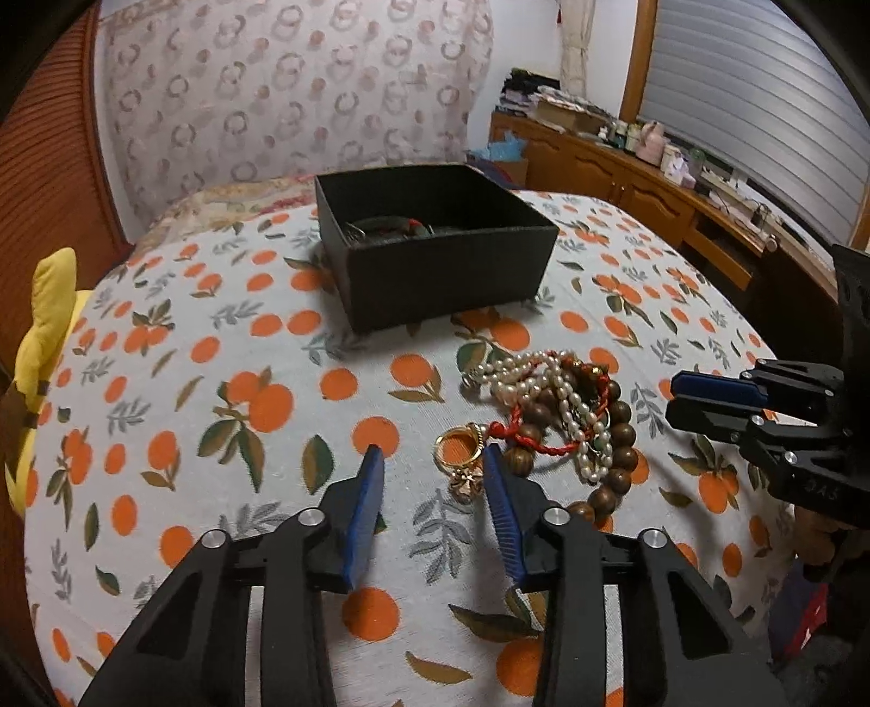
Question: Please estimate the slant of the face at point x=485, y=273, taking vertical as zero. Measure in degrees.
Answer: 0

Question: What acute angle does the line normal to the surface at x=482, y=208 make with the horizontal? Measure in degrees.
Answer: 2

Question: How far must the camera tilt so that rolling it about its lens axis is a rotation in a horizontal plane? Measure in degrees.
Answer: 43

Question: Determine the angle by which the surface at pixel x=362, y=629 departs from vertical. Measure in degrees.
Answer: 90

